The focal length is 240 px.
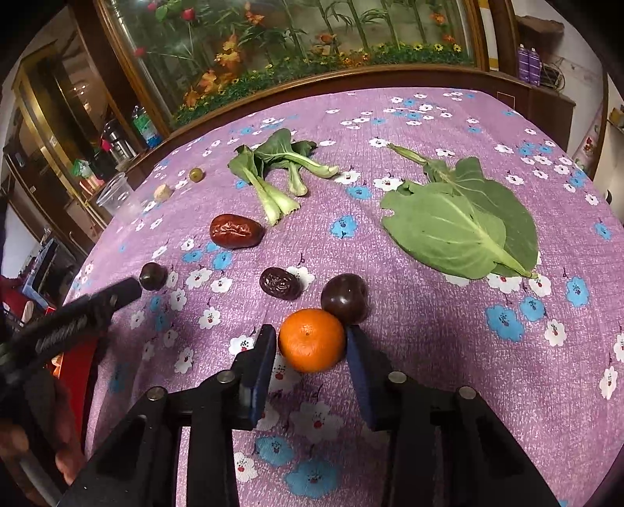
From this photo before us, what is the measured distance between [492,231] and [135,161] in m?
1.73

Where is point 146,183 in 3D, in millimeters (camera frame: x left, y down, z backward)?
(410, -217, -474)

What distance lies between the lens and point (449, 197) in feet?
0.46

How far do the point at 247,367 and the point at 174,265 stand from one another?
0.595 feet

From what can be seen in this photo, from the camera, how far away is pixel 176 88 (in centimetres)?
93.2

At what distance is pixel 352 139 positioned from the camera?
274mm

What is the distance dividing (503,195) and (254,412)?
9.04 inches

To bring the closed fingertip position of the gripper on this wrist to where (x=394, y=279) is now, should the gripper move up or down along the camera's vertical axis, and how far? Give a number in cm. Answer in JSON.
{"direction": "up", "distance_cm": 3.1}

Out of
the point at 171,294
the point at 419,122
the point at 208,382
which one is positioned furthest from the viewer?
the point at 419,122

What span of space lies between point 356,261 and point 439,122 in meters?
0.27

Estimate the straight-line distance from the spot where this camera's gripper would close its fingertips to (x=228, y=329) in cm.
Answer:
6.0

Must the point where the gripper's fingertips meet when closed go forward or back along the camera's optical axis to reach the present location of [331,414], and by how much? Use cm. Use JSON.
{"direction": "back", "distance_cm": 2.5}

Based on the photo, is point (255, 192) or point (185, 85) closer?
point (255, 192)

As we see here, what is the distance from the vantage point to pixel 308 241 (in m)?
0.18

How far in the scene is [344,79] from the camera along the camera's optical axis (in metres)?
0.83

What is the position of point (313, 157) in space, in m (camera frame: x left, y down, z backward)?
(-0.006, -0.133, -0.265)

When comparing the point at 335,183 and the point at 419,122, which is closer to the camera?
the point at 335,183

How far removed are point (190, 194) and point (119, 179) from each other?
173 mm

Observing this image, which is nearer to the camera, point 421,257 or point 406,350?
point 406,350

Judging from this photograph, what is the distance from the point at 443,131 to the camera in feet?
0.78

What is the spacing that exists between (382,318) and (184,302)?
0.510 feet

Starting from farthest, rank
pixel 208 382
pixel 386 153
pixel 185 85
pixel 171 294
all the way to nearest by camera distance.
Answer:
1. pixel 185 85
2. pixel 386 153
3. pixel 171 294
4. pixel 208 382

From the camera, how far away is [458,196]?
14.1cm

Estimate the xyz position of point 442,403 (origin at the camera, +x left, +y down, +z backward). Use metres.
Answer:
(-0.044, 0.045, -0.061)

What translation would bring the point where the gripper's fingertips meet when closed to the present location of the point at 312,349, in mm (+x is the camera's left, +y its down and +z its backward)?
(-1, 1, 22)

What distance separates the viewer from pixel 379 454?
85mm

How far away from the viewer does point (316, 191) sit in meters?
0.21
